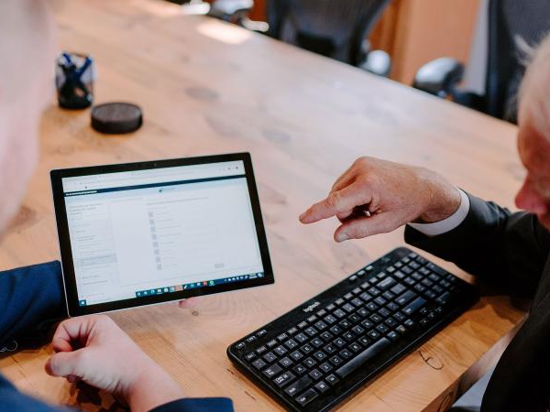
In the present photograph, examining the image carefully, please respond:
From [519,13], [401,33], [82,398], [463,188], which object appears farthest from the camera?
[401,33]

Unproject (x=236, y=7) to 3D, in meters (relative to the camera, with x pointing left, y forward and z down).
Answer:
(0.14, 2.38, -0.70)

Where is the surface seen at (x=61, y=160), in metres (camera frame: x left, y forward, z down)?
(0.44, 1.37, -0.09)

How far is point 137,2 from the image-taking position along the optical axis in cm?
231

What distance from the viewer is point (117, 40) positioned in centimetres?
198

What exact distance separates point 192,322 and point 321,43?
64.7 inches

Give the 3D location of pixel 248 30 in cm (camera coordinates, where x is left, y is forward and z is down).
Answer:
(8, 211, -55)

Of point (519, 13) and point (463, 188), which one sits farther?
point (519, 13)

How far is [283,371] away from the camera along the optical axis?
87cm

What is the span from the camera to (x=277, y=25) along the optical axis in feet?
8.15

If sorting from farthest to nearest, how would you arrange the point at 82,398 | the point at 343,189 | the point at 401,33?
the point at 401,33 > the point at 343,189 > the point at 82,398

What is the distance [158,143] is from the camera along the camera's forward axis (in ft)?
4.76

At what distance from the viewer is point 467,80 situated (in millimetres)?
3542

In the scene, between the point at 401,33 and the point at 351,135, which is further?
the point at 401,33

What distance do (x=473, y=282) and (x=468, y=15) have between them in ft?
8.32

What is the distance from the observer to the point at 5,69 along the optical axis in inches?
21.8

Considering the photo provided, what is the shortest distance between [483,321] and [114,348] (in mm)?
556

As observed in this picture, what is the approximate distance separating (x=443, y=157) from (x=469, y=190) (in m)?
0.15

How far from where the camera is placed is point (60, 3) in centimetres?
62

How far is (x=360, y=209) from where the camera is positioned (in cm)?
108

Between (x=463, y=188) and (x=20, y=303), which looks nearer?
(x=20, y=303)

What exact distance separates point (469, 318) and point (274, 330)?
1.03ft

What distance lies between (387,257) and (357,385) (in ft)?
0.96
